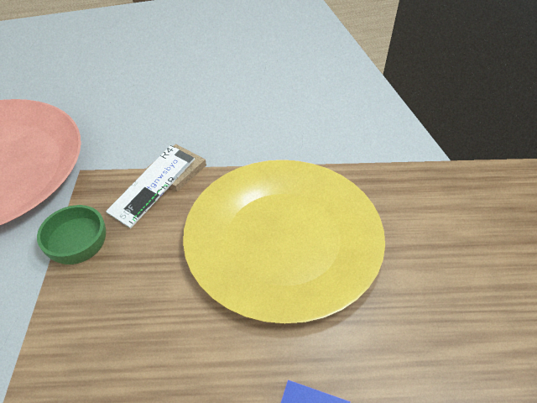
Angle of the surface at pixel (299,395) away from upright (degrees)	90
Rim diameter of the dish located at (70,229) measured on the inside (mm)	67
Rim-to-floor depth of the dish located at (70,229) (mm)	18
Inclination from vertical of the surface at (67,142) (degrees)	59
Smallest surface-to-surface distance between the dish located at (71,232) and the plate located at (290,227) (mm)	92
